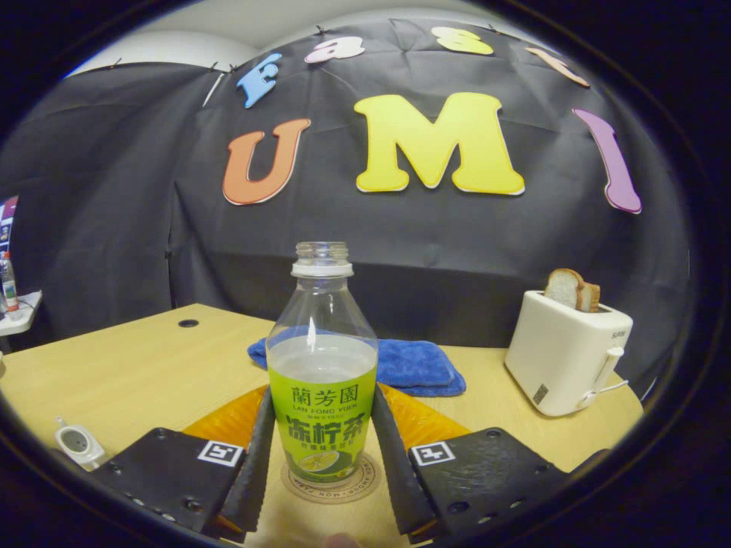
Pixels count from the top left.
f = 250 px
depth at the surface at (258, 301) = 63.6 centimeters.
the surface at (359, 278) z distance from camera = 51.4 centimeters.
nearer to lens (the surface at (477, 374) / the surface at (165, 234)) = The surface at (477, 374).
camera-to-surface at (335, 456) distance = 10.3 centimeters.
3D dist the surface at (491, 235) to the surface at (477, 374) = 28.9 centimeters.
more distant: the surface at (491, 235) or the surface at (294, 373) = The surface at (491, 235).
